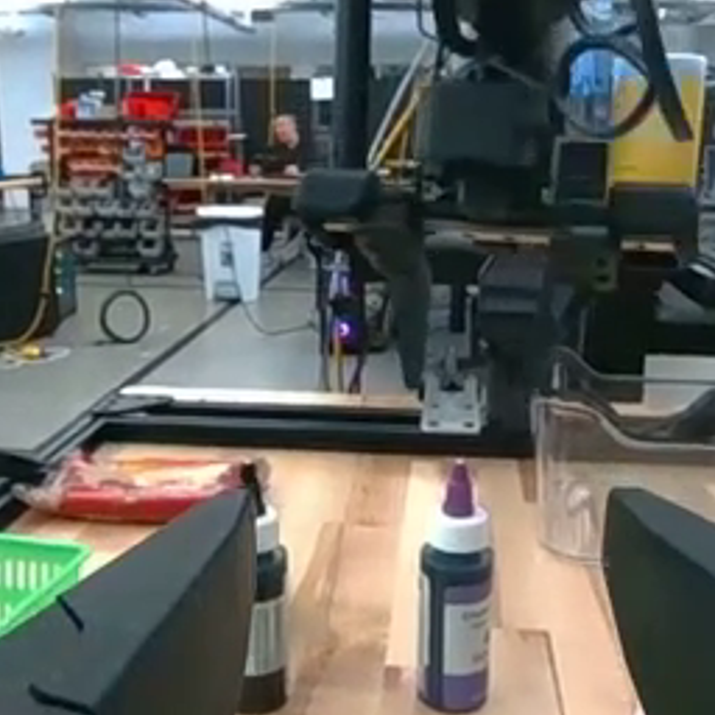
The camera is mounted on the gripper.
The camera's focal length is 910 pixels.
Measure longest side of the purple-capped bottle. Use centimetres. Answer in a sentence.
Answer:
I'd guess 11.6 cm.
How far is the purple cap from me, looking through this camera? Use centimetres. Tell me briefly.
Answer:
Somewhere near 41.8 cm.
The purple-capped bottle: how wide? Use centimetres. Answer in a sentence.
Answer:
It measures about 3.2 cm.
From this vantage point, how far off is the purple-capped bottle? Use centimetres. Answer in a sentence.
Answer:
That's 40.8 cm.
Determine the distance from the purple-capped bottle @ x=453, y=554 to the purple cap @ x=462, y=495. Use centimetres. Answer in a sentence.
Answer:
That's roughly 2.7 cm.
